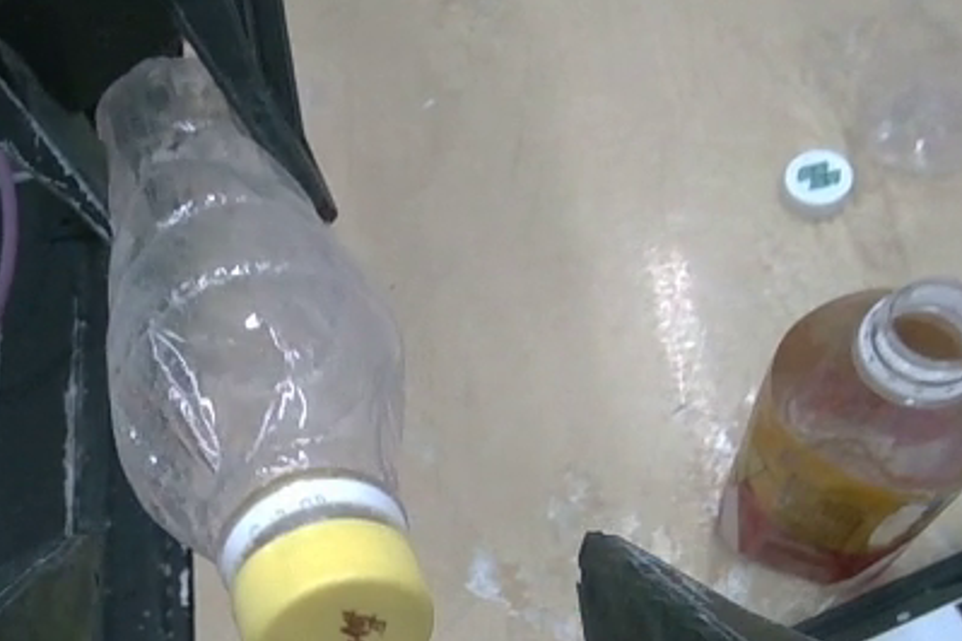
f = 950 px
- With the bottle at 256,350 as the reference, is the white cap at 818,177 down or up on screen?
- Up
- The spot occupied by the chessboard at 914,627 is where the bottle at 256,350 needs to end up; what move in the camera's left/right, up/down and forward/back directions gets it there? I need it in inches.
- Right: 9.1 in, down: 3.4 in, forward: 7.6 in
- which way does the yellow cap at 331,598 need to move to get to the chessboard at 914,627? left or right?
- Right
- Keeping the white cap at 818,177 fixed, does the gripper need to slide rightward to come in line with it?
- Yes
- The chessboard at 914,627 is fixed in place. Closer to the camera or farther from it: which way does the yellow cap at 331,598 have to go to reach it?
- Farther
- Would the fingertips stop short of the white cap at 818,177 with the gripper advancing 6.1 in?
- Yes
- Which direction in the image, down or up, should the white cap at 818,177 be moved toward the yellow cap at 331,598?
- Down
